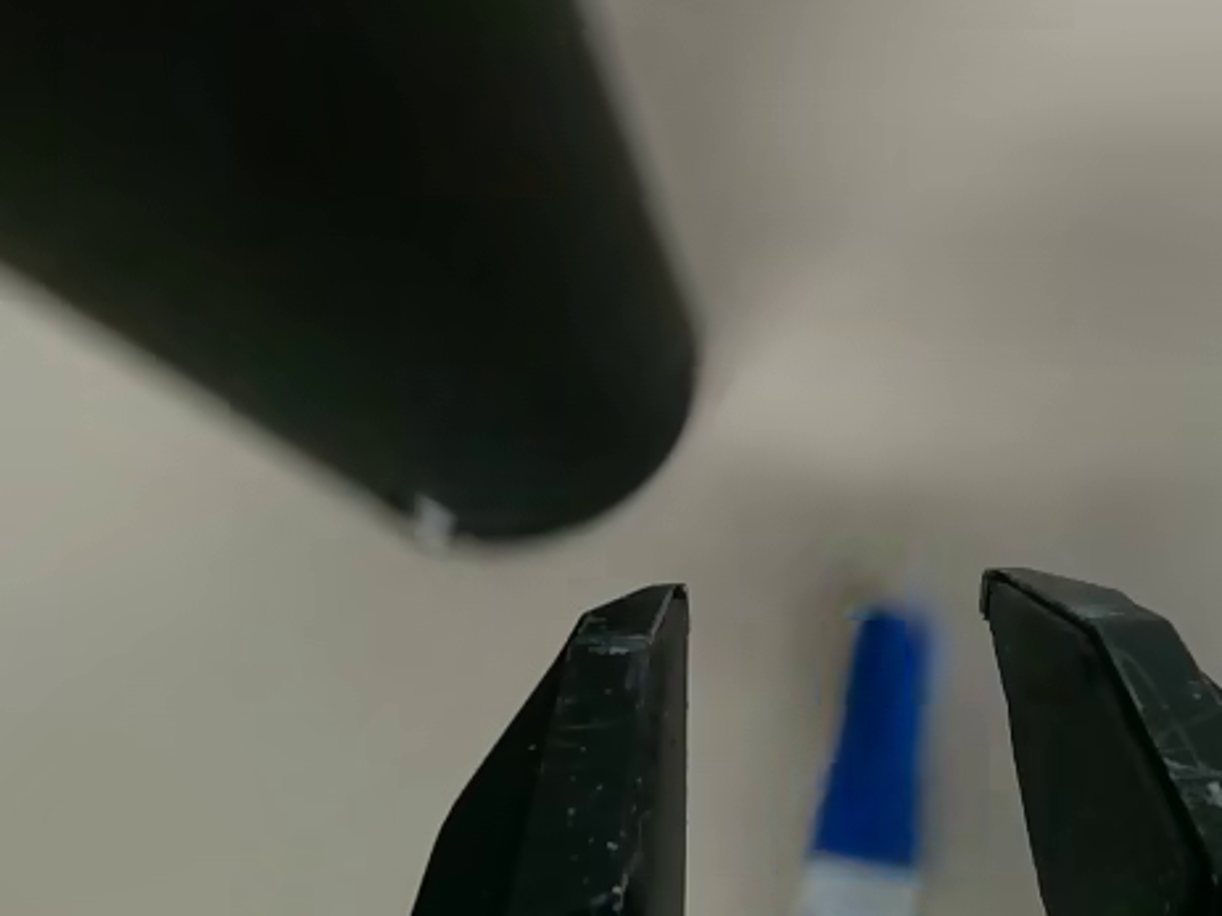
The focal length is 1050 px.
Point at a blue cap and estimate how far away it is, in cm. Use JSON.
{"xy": [880, 737], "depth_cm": 12.9}
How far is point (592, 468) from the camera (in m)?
0.144
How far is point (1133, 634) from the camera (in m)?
0.080
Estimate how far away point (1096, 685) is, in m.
0.078
